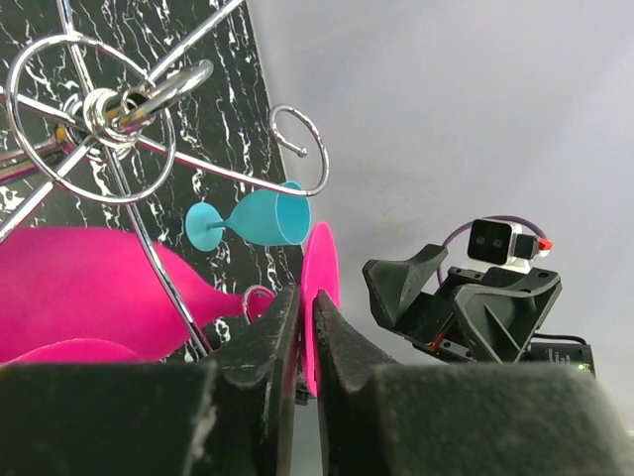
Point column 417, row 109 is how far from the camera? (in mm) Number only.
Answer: 681
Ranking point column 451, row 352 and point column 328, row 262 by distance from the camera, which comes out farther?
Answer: point column 451, row 352
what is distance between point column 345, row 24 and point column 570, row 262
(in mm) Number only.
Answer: 566
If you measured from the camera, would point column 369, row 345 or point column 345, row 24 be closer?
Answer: point column 369, row 345
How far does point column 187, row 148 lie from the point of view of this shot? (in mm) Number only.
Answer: 579
